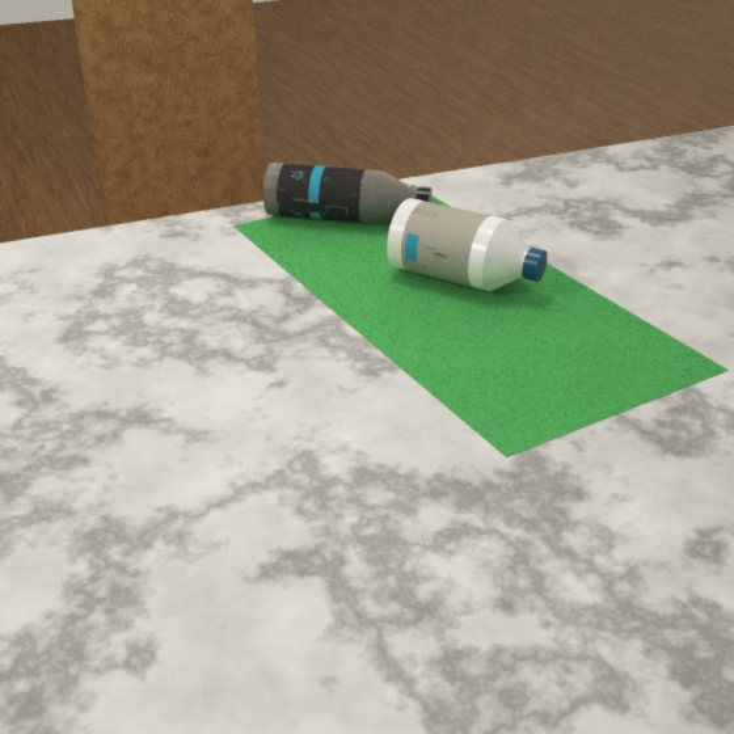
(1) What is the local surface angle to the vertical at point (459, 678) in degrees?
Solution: about 90°
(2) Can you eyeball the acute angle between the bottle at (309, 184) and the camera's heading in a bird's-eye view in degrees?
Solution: about 79°
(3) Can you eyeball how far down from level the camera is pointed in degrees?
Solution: about 32°
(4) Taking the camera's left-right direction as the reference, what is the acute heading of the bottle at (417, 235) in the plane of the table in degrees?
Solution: about 30°
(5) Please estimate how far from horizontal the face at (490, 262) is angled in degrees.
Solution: about 80°
